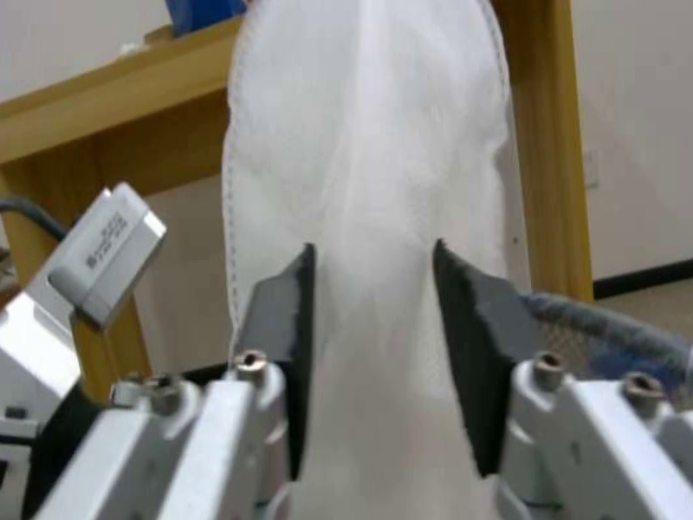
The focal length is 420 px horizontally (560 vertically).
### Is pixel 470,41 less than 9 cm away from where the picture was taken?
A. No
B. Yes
A

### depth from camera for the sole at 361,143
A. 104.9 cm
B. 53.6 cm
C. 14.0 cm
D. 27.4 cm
C

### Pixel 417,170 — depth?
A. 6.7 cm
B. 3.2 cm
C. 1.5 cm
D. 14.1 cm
D

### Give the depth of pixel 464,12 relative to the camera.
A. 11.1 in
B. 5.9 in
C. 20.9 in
B

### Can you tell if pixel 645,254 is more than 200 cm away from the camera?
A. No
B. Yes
A

